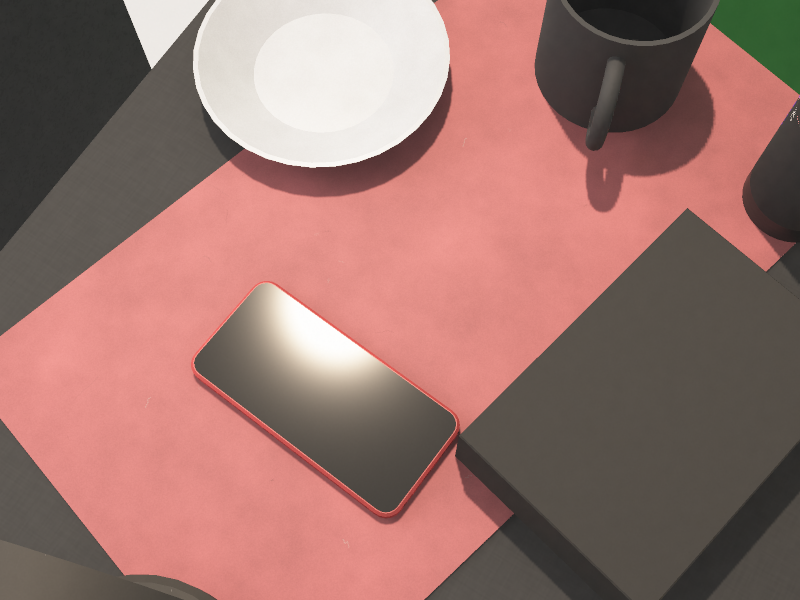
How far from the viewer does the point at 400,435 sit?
535mm

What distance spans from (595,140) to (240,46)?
0.746 feet

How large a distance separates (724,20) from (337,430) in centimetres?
63.6

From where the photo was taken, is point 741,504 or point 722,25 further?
point 722,25

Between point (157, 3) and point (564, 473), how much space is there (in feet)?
3.664

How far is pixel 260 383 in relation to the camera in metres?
0.546

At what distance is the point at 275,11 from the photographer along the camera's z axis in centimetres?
63.4

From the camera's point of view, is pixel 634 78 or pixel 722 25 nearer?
pixel 634 78

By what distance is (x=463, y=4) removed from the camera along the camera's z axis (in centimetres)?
64.5

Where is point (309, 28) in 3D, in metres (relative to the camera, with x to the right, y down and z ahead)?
(-0.057, -0.170, 0.635)

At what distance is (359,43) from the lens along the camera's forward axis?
24.81 inches

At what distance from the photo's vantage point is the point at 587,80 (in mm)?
570

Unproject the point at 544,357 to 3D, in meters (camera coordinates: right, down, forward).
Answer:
(0.073, 0.029, 0.510)

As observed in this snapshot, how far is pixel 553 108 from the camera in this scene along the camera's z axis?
2.022 ft

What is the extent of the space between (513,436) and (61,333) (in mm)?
259

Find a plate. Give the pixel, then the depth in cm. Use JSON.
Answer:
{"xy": [320, 75], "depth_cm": 62.2}

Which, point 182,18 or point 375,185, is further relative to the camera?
point 182,18

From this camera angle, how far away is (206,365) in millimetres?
550
